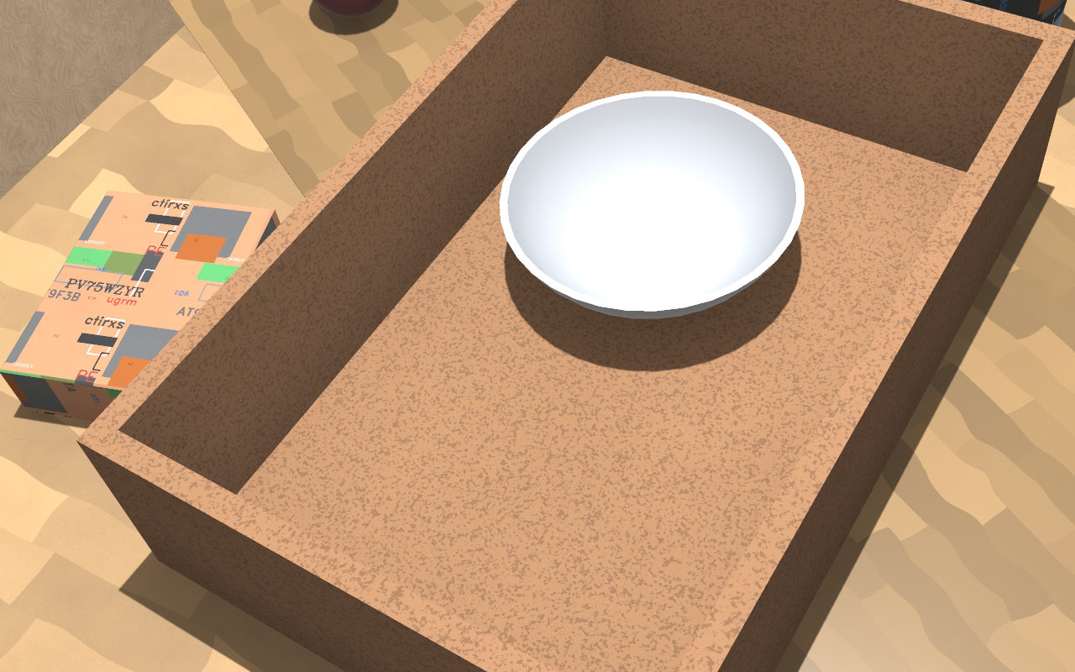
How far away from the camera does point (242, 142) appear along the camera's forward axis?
0.583 m

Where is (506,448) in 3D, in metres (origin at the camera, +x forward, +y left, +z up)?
(0.464, 0.011, -0.039)

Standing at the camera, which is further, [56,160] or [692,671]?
[56,160]

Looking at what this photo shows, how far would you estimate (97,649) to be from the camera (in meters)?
0.436

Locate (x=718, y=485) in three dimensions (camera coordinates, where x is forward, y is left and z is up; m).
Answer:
(0.446, -0.061, -0.050)

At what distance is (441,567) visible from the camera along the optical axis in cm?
43.7

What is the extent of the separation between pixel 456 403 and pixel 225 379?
0.087m

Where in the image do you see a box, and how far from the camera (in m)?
(127, 296), 0.497 m

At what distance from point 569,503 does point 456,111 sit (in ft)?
0.508

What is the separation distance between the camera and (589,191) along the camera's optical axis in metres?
0.526

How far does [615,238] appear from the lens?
0.514 meters

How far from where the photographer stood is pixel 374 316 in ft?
1.638

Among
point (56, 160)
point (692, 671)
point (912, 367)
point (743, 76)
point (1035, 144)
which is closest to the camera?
point (692, 671)

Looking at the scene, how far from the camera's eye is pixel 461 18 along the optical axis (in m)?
0.620

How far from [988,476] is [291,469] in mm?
239

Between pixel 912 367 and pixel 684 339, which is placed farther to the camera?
pixel 684 339

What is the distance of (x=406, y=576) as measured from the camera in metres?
0.437

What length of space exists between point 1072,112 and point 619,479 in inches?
10.01
